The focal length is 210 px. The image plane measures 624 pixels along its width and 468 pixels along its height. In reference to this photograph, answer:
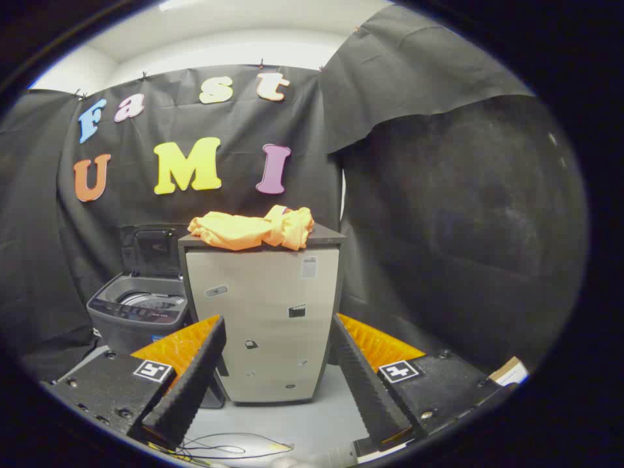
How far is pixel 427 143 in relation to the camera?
0.474 m

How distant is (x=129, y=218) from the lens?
2.611ft

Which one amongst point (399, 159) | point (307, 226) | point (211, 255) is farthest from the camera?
point (399, 159)

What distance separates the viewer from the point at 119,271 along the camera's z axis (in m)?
0.810

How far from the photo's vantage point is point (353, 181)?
95.7 centimetres

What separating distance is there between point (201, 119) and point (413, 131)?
3.260 feet

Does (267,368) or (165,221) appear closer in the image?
(267,368)

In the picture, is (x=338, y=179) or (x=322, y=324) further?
(x=338, y=179)

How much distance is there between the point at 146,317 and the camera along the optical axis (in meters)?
0.406

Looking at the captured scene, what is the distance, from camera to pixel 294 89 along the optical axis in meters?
0.945

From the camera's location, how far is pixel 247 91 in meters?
0.867

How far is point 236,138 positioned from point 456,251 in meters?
1.080

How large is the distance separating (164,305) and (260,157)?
0.905 meters

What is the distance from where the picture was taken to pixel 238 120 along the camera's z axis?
89.7cm

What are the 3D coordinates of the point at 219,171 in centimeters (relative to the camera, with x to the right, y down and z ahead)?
(-45.1, -36.0, 92.8)

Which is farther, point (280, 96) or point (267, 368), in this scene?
point (280, 96)

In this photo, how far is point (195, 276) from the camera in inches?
15.61

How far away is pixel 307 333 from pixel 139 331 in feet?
1.624

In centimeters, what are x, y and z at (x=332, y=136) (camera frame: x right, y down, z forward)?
(11.6, -54.6, 91.9)

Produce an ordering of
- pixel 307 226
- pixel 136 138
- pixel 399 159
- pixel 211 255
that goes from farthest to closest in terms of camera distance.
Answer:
pixel 136 138 > pixel 399 159 > pixel 307 226 > pixel 211 255

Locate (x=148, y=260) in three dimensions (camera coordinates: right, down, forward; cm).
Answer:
(-61.8, 11.6, 61.5)

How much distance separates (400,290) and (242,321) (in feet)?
1.862

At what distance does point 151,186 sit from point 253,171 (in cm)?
55.2
